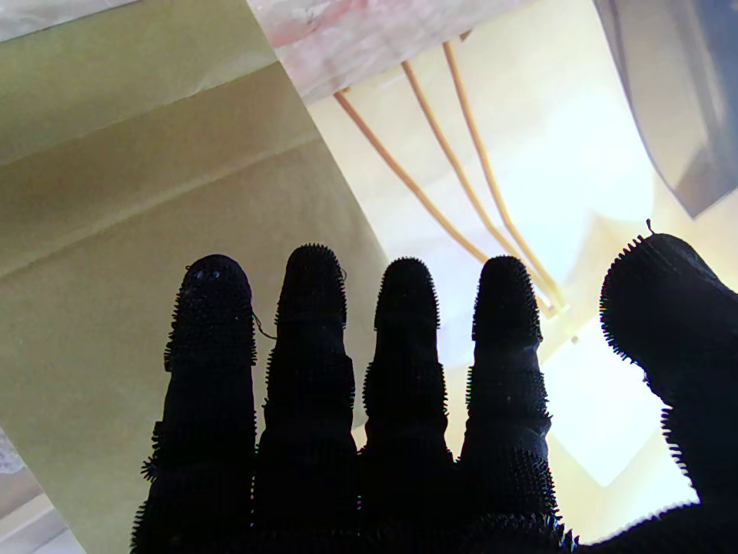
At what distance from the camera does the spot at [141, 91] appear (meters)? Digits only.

0.240

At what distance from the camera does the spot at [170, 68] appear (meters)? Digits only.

0.245

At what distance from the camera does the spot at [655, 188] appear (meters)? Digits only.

0.621

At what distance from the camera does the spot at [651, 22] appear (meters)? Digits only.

0.598

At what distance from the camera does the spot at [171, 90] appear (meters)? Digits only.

0.244

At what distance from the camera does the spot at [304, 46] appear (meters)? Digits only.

0.371

